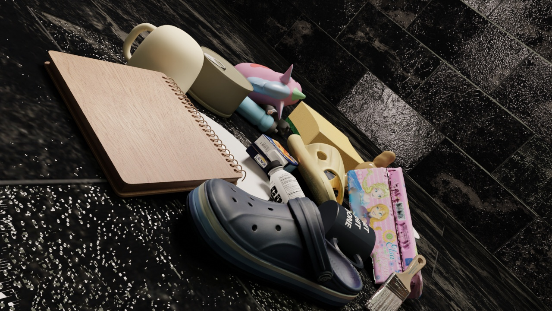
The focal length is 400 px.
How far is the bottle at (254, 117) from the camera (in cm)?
86.6
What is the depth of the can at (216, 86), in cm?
77.3
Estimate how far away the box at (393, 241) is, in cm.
71.4
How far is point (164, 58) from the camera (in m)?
0.56
